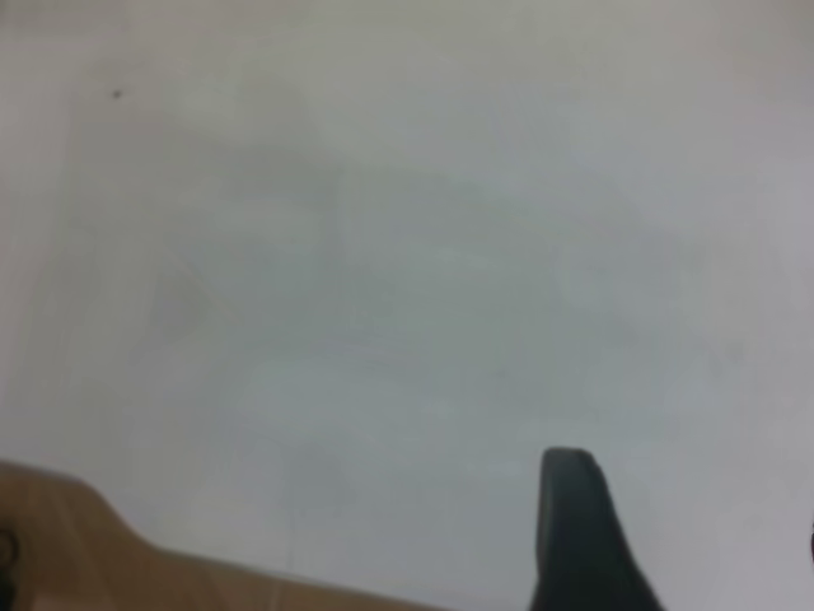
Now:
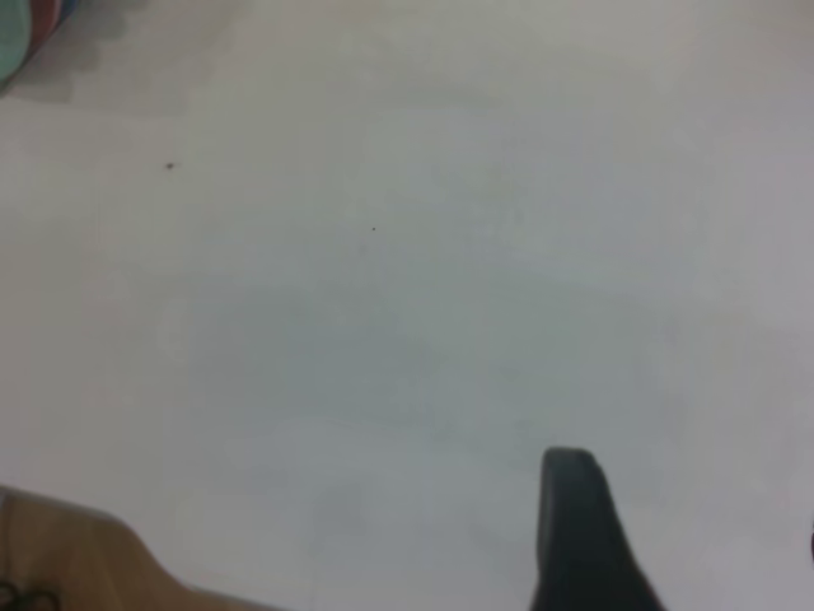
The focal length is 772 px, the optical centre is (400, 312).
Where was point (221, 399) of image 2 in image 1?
[186, 350]
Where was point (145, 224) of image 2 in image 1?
[93, 160]
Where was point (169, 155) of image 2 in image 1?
[116, 82]
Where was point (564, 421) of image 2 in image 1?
[543, 369]
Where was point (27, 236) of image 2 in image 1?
out of view
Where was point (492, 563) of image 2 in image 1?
[472, 514]
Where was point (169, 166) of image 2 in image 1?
[116, 94]
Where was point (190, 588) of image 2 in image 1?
[160, 549]
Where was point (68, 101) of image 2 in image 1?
[0, 20]
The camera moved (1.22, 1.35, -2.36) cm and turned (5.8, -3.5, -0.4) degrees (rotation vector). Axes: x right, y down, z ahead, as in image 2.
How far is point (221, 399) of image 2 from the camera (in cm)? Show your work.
In image 1: (186, 350)
Lens distortion: small
With the camera's turn undone = (186, 350) rotated by (-5.8, 3.5, 0.4) degrees = (234, 427)
Shift in y = 427 − 399 = 28 px
Pixels from centre = 427 − 312 = 115 px
Depth = (focal length × move down − pixels from centre × move ahead) / shift = (772 × 1.35 − 115 × (-2.36)) / 28 = (1042.2 − (-271.4)) / 28 = 1313.6 / 28 = 46.9 cm
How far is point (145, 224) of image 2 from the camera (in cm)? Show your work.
In image 1: (93, 160)
Lens distortion: small
With the camera's turn undone = (93, 160) rotated by (-5.8, 3.5, 0.4) degrees = (151, 240)
Shift in y = 240 − 224 = 16 px
Pixels from centre = 240 − 312 = -72 px
Depth = (focal length × move down − pixels from centre × move ahead) / shift = (772 × 1.35 − (-72) × (-2.36)) / 16 = (1042.2 − 169.92) / 16 = 872.28 / 16 = 54.5 cm
